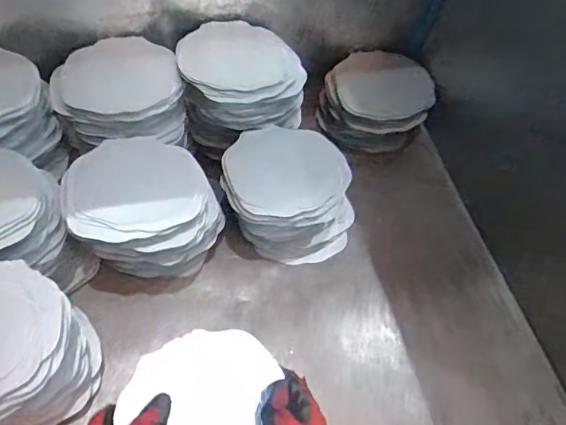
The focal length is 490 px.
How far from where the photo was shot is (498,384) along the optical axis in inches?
26.64

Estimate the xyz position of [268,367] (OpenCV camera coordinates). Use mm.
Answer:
(-16, 161, 505)

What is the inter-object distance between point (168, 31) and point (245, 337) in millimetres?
426

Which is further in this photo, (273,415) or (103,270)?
(103,270)

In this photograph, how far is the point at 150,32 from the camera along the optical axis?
0.650 meters

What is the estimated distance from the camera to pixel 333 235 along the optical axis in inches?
28.23

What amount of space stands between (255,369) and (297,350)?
14.7cm

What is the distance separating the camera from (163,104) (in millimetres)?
617

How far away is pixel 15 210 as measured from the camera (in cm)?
51.5

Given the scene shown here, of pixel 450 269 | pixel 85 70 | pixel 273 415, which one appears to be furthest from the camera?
pixel 450 269

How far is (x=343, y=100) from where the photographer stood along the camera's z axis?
763 millimetres

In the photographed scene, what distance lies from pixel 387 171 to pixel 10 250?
0.565m

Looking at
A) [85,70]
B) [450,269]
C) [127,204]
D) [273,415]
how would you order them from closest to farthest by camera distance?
[273,415], [127,204], [85,70], [450,269]

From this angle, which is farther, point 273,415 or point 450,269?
point 450,269

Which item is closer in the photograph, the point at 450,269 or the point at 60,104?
the point at 60,104

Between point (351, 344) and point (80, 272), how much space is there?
37.2 cm

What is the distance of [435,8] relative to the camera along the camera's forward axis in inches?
29.99

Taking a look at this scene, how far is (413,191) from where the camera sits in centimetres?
77.5

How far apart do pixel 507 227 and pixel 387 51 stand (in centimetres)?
33.2

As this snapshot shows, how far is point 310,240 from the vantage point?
0.694 metres

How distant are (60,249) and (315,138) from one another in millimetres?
367

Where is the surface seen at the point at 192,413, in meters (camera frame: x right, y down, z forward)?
(-0.091, 0.199, 0.476)

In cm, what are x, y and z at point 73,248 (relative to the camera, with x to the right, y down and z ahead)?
(-27.2, 4.7, 60.7)
